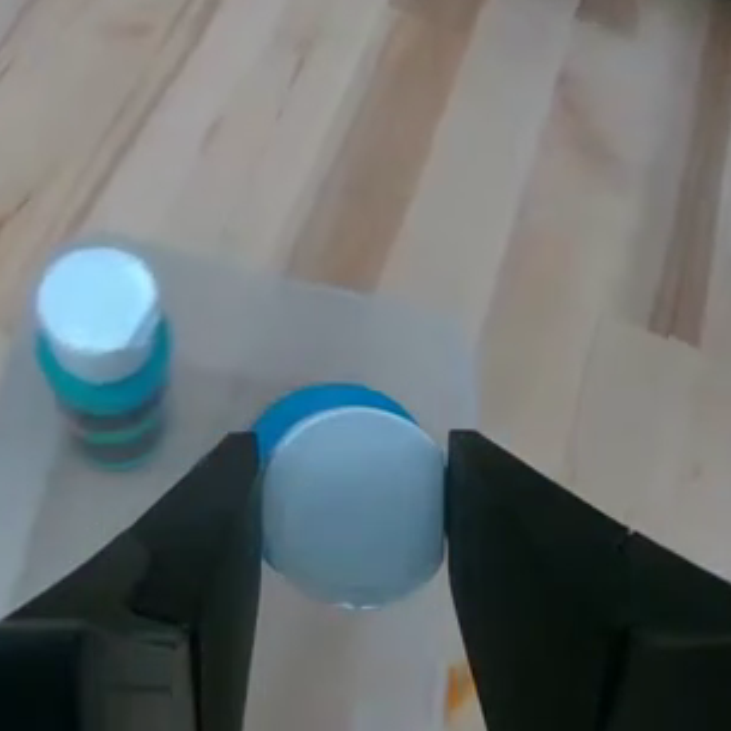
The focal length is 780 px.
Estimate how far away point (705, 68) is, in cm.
38.2
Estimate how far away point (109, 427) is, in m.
0.205
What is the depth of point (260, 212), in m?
0.310
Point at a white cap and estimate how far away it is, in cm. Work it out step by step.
Pixel: (97, 295)
Opposite edges: (87, 247), (109, 379)
Apparent size = sqrt((109 - 87)^2 + (379 - 247)^2) = 134 px
Physical size: about 3.1 cm
Distance = focal length * physical size / apparent size = 780 * 3.1 / 134 = 18.0 cm
